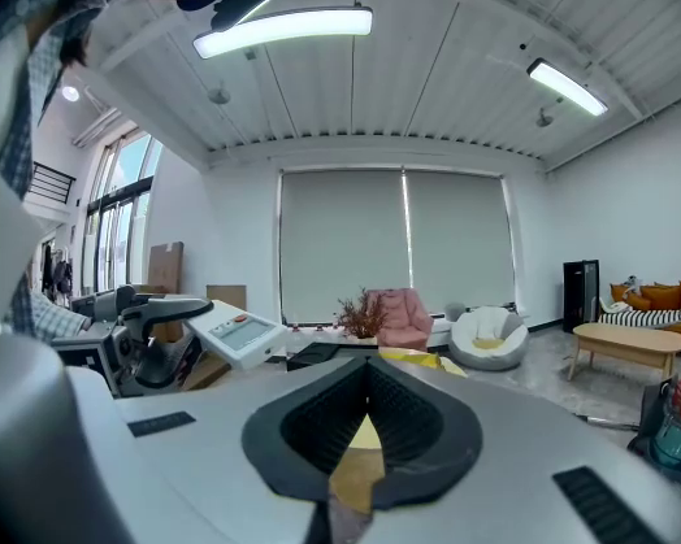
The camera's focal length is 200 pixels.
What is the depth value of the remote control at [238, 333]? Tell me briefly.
Estimated at 0.6 feet.
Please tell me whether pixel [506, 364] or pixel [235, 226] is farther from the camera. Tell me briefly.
The farther one is pixel [235, 226].
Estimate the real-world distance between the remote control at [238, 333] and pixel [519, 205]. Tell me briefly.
approx 11.9 feet
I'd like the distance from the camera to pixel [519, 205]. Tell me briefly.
I'd say 7.2 feet.
